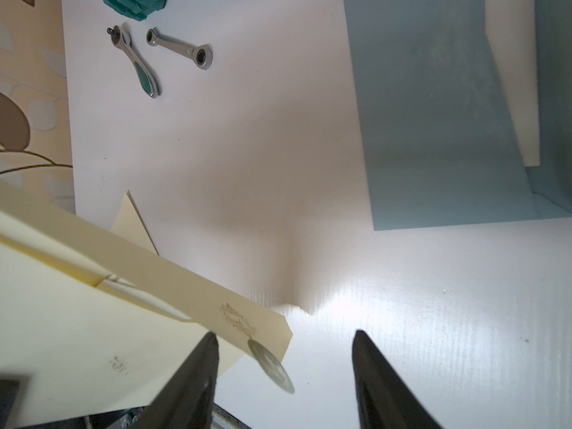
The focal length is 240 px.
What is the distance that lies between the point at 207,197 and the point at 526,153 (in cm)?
28.6

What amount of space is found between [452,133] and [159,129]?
348mm

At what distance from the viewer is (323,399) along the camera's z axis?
0.234 metres

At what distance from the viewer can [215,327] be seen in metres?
0.115

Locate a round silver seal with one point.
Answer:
(271, 366)

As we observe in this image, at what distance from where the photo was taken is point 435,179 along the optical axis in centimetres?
17.2

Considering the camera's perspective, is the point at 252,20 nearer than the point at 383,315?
No

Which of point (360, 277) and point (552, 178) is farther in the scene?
point (360, 277)

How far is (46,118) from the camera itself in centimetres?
53.4

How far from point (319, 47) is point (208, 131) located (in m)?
0.151

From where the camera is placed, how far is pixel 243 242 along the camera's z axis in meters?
0.271

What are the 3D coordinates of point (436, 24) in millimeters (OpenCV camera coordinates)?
(103, -122, 165)

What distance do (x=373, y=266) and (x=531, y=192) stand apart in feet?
0.349

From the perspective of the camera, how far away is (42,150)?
1.751 feet

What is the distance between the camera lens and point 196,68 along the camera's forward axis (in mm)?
292

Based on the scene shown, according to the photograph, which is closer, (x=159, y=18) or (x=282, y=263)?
(x=282, y=263)

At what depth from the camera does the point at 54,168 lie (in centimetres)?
55.2

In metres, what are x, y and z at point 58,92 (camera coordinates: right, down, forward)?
(-0.534, -0.267, 0.550)
